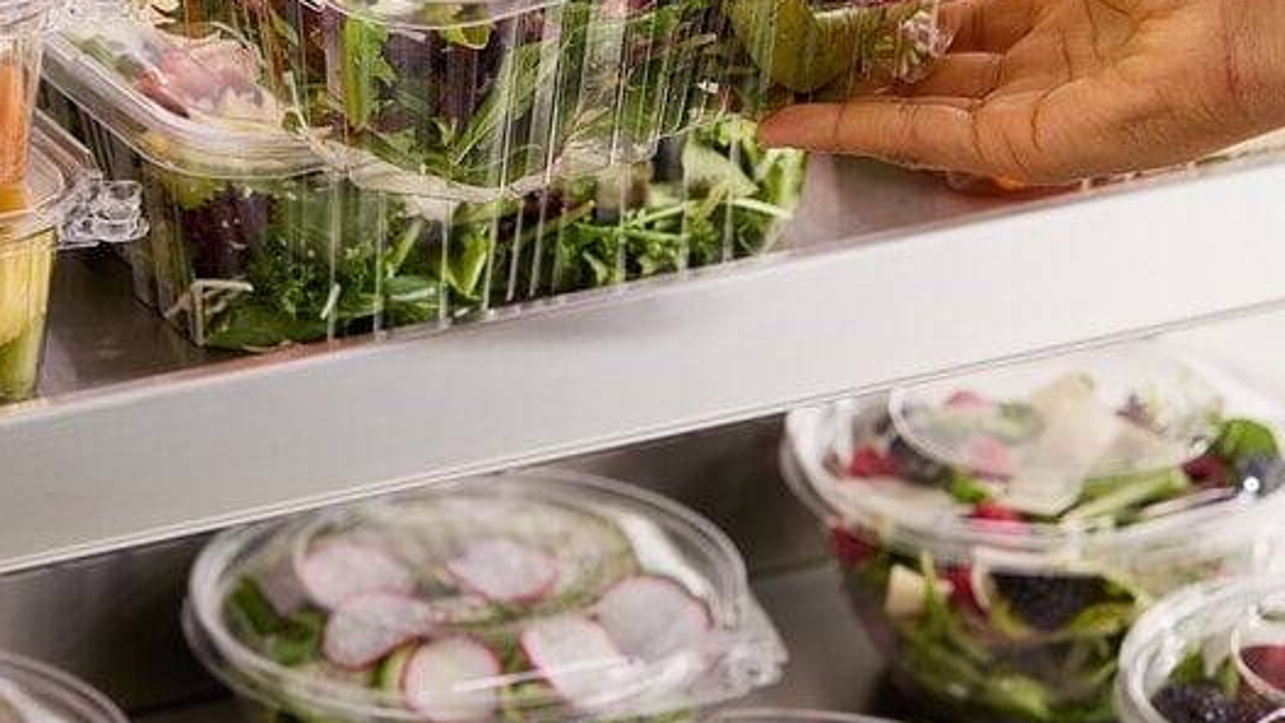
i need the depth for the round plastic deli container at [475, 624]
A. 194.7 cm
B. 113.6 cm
B
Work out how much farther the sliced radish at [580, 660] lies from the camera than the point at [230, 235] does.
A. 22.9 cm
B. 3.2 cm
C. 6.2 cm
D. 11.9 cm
A
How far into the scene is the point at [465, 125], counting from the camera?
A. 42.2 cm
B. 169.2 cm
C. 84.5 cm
C
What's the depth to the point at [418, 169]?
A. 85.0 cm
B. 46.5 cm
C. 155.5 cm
A
